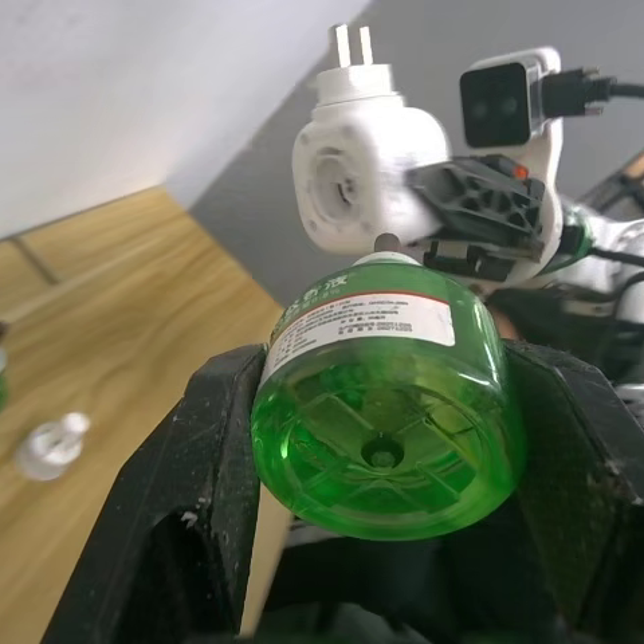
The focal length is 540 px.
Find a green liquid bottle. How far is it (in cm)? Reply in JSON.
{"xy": [387, 428], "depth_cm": 7.9}
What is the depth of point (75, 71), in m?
0.28
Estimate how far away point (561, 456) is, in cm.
7.0
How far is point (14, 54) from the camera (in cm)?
23.4
